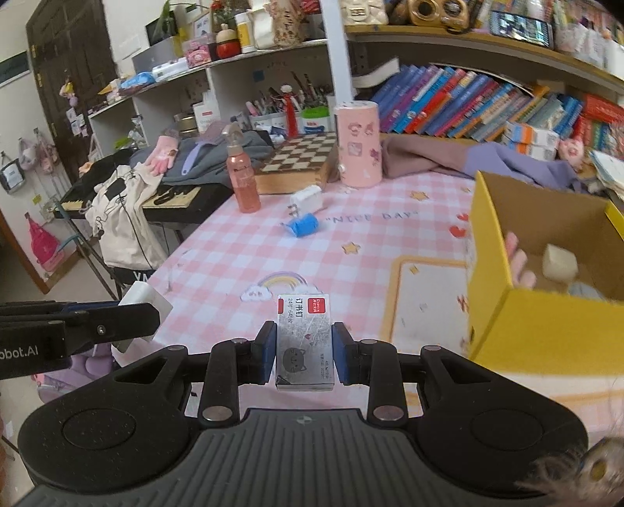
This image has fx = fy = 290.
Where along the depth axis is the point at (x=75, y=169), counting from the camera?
The depth is 1.686 m.
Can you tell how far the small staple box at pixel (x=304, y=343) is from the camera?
Roughly 0.137 m.
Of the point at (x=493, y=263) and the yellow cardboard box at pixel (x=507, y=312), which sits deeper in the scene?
the point at (x=493, y=263)
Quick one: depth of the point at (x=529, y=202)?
The point at (x=529, y=202) sits about 0.300 m away.
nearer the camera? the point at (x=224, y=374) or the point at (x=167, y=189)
The point at (x=224, y=374).
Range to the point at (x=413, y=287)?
Roughly 0.340 m from the viewpoint.
